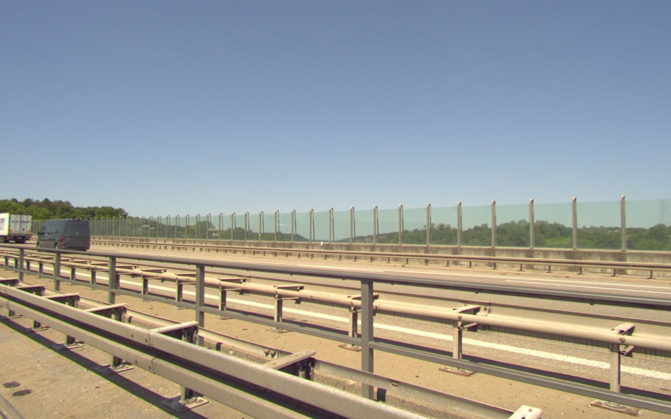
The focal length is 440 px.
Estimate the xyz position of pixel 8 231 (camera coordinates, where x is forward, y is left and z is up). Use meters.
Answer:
(57.45, 42.52, -2.78)

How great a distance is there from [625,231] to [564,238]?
2511 mm

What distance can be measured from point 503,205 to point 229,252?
24696 millimetres

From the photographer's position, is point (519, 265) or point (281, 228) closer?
point (519, 265)

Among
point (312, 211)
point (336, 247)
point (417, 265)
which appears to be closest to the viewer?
point (417, 265)

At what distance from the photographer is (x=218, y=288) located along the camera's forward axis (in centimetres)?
747

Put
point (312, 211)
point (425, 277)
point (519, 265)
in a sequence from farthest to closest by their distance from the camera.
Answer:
1. point (312, 211)
2. point (519, 265)
3. point (425, 277)

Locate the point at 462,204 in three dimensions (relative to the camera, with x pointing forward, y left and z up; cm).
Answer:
(2485, -720, 24)

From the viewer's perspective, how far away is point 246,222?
37.9m

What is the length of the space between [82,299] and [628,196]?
69.4ft

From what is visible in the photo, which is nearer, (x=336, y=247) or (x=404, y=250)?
(x=404, y=250)

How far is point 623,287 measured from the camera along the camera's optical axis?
50.2 ft

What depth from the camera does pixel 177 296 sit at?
9.66 metres

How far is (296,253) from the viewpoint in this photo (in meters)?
31.8

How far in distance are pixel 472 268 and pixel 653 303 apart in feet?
39.4

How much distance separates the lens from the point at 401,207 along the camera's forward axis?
27434 millimetres

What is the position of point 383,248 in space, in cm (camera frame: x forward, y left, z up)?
(2811, -309, -245)

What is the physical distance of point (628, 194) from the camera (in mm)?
19439

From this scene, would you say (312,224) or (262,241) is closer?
(312,224)

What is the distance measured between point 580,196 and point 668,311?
1277 centimetres

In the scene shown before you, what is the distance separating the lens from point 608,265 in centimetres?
1884

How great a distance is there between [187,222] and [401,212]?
25882 mm

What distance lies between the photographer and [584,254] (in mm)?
20513
